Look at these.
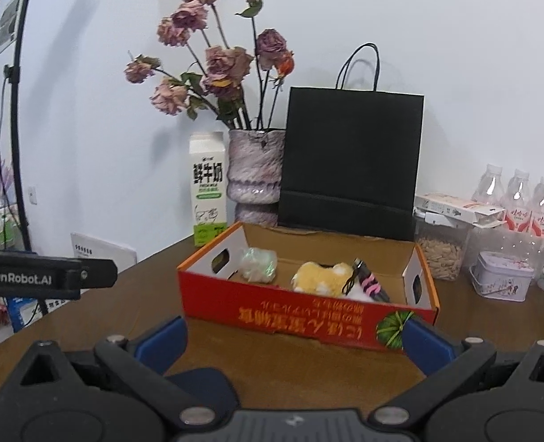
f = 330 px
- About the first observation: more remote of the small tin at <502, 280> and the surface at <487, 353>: The small tin at <502, 280>.
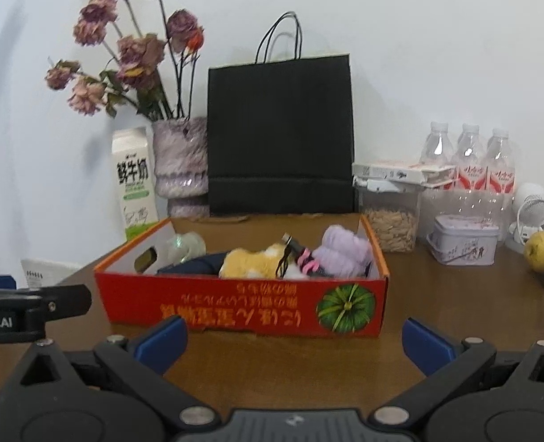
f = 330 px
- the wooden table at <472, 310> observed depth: 33.6 cm.
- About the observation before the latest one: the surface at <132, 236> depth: 102.2 cm.
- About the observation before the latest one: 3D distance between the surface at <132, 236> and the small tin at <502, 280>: 102.4 cm.
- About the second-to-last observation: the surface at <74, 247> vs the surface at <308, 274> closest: The surface at <308, 274>.
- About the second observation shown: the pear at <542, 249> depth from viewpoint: 37.4 cm.
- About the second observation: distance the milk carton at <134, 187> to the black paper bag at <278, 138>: 28.2 cm.
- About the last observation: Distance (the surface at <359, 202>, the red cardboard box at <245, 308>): 29.0 cm.
